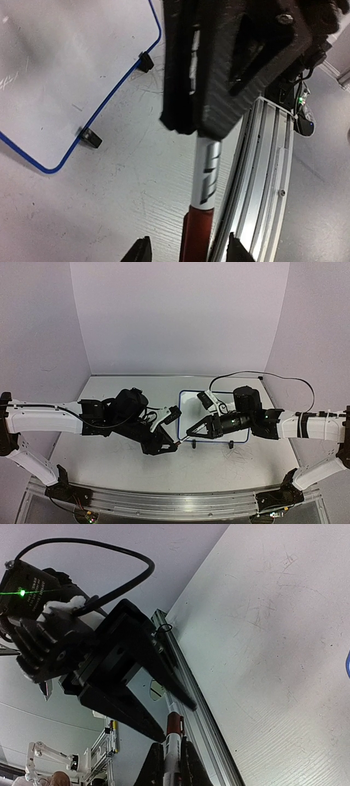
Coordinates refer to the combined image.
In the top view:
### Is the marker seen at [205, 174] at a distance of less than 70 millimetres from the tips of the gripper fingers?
Yep

